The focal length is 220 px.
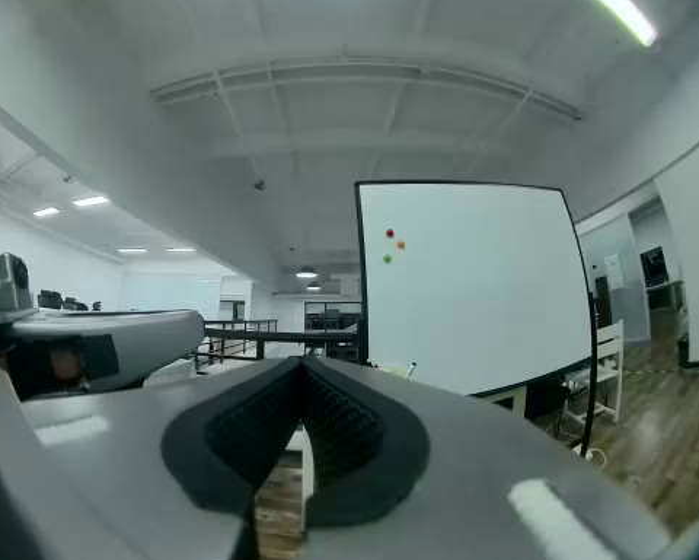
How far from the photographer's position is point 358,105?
84.76 inches

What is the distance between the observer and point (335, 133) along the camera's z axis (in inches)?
100.47

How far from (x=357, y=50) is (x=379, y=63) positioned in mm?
229

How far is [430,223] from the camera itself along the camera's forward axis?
0.868 metres

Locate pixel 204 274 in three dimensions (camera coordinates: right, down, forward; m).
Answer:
(-3.380, -0.044, 4.495)

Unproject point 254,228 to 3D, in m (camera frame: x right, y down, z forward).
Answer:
(-2.054, -1.102, 4.368)

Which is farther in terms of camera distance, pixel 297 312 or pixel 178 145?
pixel 297 312

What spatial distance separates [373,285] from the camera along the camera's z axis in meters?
0.816

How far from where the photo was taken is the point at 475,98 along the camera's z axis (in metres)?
2.004

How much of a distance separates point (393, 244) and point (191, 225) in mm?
2919

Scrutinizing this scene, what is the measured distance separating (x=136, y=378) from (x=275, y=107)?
9.313 feet

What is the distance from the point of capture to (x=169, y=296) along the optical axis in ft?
13.923

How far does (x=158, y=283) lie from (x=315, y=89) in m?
5.426

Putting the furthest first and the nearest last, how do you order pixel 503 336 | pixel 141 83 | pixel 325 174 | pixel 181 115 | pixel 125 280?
pixel 125 280 > pixel 325 174 > pixel 181 115 > pixel 141 83 > pixel 503 336

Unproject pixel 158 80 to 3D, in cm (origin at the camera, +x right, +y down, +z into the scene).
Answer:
(-176.8, -187.7, 108.4)

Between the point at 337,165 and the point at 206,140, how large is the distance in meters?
1.963

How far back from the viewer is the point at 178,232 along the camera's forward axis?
2.273 metres

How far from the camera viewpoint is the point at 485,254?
0.865 meters

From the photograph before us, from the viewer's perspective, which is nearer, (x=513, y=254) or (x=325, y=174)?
(x=513, y=254)

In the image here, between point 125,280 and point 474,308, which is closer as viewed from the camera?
point 474,308

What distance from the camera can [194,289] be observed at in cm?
441.9

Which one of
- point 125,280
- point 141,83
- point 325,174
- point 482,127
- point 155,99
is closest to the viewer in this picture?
point 141,83

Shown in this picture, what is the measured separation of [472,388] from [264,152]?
10.870 ft
